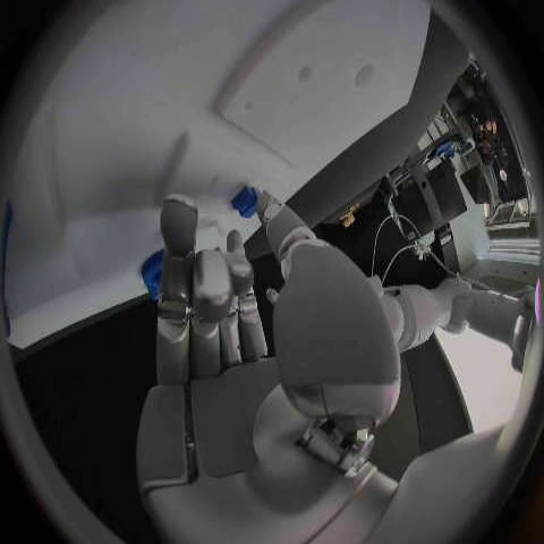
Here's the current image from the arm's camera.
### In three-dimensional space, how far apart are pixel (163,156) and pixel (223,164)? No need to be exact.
approximately 38 millimetres

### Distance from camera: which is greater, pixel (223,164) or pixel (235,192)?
pixel (235,192)

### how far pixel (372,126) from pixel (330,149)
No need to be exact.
approximately 65 millimetres

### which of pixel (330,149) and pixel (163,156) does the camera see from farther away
pixel (330,149)

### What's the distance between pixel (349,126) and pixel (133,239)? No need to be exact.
approximately 211 millimetres

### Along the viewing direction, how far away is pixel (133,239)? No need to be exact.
approximately 93 millimetres

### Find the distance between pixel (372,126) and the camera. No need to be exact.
approximately 123 millimetres

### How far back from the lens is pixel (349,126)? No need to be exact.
approximately 111 millimetres

